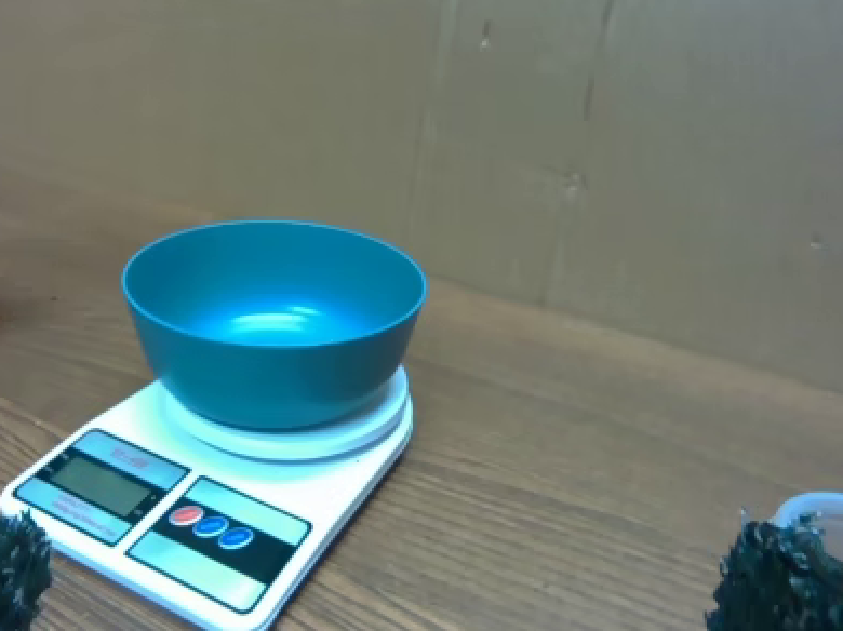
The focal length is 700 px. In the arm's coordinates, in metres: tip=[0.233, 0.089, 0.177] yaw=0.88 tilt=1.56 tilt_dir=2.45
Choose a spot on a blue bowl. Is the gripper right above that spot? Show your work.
Blue bowl: pixel (273, 303)
Spot straight below the gripper: below the image
Error right in the image ≈ -0.064 m
Error up in the image ≈ 0.356 m
Image right, in the arm's axes = (cos(yaw), sin(yaw)) = (cos(0.88), sin(0.88)) = (0.637, 0.771)
Image up, in the arm's axes = (-sin(yaw), cos(yaw)) = (-0.771, 0.637)
Move = error right * image right + error up * image up = -0.064 * (0.637, 0.771) + 0.356 * (-0.771, 0.637) = (-0.315, 0.177) m
Target = tip + move = (0.233, 0.089) + (-0.315, 0.177) = (-0.082, 0.266) m
Distance to move = sqrt((-0.315)^2 + 0.177^2) = 0.361 m
Lined up (within 0.02 m)? 0.361 >= 0.02, so no
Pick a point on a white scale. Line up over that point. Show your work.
White scale: pixel (202, 508)
Spot straight below the gripper: below the image
Error right in the image ≈ -0.072 m
Error up in the image ≈ 0.192 m
Image right, in the arm's axes = (cos(yaw), sin(yaw)) = (cos(0.88), sin(0.88)) = (0.637, 0.771)
Image up, in the arm's axes = (-sin(yaw), cos(yaw)) = (-0.771, 0.637)
Move = error right * image right + error up * image up = -0.072 * (0.637, 0.771) + 0.192 * (-0.771, 0.637) = (-0.194, 0.067) m
Target = tip + move = (0.233, 0.089) + (-0.194, 0.067) = (0.039, 0.156) m
Distance to move = sqrt((-0.194)^2 + 0.067^2) = 0.205 m
Lined up before moving (within 0.02 m)? 0.205 >= 0.02, so no
